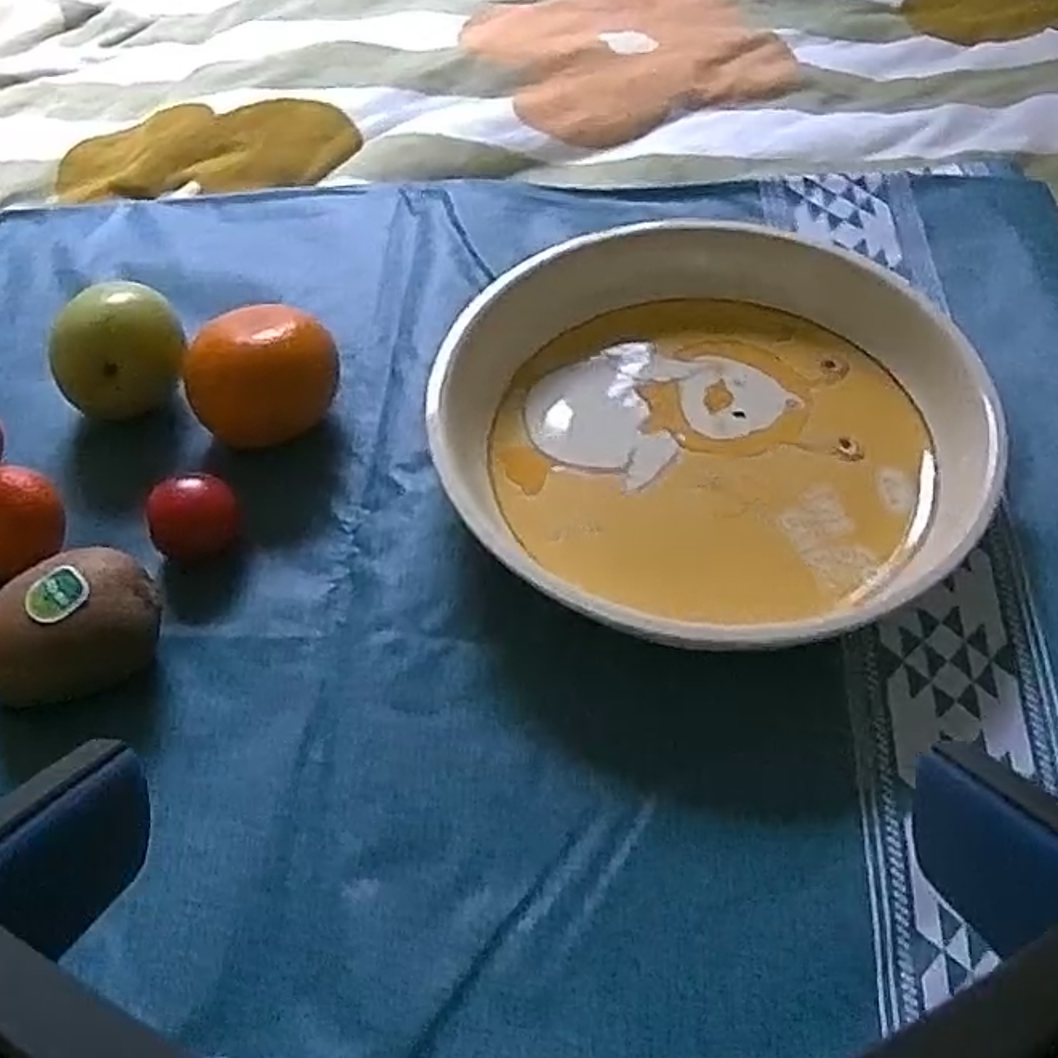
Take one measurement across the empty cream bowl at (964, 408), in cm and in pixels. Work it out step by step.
True size ≈ 19.8 cm
Opposite edges: (428, 435), (1005, 435)
Apparent size = 1005 − 428 = 577 px
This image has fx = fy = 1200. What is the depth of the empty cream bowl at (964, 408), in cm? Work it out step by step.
Distance = focal length × true size ÷ apparent size = 1200 × 19.8 ÷ 577 = 41.2 cm
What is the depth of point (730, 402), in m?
0.442
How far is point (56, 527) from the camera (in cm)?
39.8
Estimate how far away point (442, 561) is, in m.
0.400
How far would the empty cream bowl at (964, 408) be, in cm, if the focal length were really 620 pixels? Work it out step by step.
Distance = focal length × true size ÷ apparent size = 620 × 19.8 ÷ 577 = 21.3 cm
